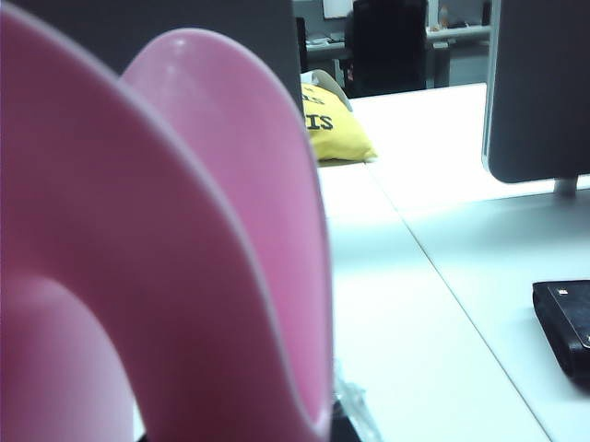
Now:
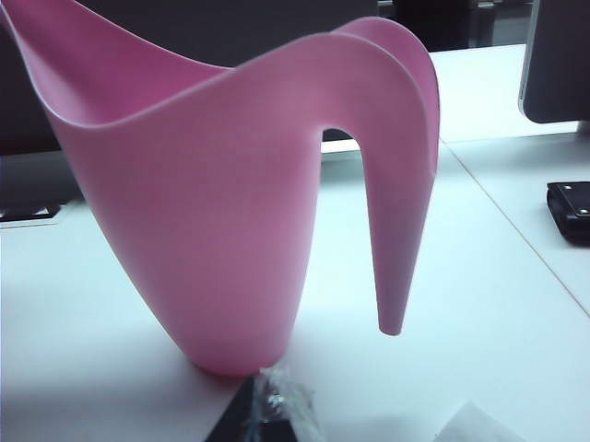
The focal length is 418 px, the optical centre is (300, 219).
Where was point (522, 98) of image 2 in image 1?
[486, 153]
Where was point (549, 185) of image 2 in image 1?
[536, 286]
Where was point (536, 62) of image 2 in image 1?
[500, 110]
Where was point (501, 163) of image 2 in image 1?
[468, 239]
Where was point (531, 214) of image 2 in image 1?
[516, 330]
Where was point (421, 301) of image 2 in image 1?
out of view
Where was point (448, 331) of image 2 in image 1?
out of view
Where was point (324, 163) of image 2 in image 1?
hidden
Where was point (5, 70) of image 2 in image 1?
out of view
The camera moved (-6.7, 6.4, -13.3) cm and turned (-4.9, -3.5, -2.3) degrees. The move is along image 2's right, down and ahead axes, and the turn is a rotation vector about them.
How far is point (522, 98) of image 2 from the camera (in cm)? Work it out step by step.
In image 1: (486, 153)
Lens distortion: small
Without the rotation = (486, 153) rotated by (4.9, 3.5, 2.3) degrees = (524, 122)
Shift in y = 122 - 98 = 24 px
Pixels from centre = 122 - 219 = -97 px
Depth = (focal length · move down - pixels from centre · move ahead) / shift = (418 · 6.4 - (-97) · (-13.3)) / 24 = (2675.2 - 1290.1) / 24 = 1385.1 / 24 = 57.7 cm
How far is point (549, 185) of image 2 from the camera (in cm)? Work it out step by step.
In image 1: (536, 286)
Lens distortion: small
Without the rotation = (536, 286) rotated by (4.9, 3.5, 2.3) degrees = (566, 262)
Shift in y = 262 - 185 = 77 px
Pixels from centre = 262 - 219 = 43 px
Depth = (focal length · move down - pixels from centre · move ahead) / shift = (418 · 6.4 - 43 · (-13.3)) / 77 = (2675.2 - (-571.9)) / 77 = 3247.1 / 77 = 42.2 cm
